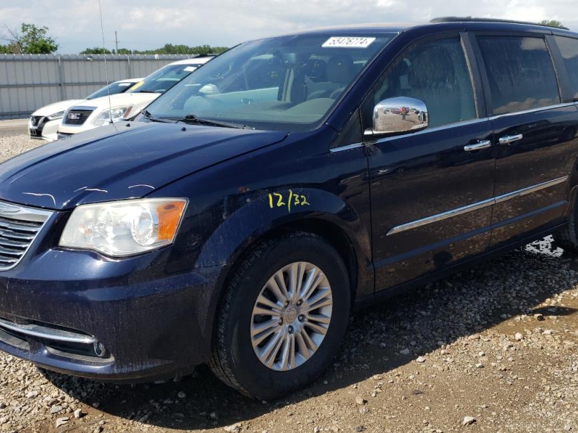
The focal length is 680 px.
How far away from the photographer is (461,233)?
14.2 feet

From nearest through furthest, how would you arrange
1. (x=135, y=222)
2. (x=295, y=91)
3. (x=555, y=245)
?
(x=135, y=222) < (x=295, y=91) < (x=555, y=245)

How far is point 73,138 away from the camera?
414 centimetres

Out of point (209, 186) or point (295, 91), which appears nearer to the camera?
point (209, 186)

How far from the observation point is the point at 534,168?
15.7ft

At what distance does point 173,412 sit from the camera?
135 inches

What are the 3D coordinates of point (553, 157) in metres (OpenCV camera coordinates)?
(1.99, -0.45, 4.96)

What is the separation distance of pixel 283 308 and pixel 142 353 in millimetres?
711

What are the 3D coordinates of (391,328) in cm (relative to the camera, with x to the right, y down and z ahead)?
(66, 72, 432)

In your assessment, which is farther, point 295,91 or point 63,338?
point 295,91

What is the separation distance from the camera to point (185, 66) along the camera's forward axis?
12.0 meters

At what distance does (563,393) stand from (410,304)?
1420 millimetres

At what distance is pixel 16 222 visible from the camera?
3.22 metres

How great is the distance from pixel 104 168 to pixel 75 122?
28.6 ft

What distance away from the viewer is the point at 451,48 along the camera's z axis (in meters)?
4.32

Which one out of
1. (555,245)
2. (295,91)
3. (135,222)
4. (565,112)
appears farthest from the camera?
(555,245)

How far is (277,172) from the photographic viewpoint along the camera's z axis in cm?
332

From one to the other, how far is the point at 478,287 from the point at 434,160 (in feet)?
4.71

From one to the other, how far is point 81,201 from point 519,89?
3168 millimetres

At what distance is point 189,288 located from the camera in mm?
3024

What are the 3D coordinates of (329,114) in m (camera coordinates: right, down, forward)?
(0.22, -0.56, 3.67)

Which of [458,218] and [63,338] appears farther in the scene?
[458,218]

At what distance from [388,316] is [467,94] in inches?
61.5
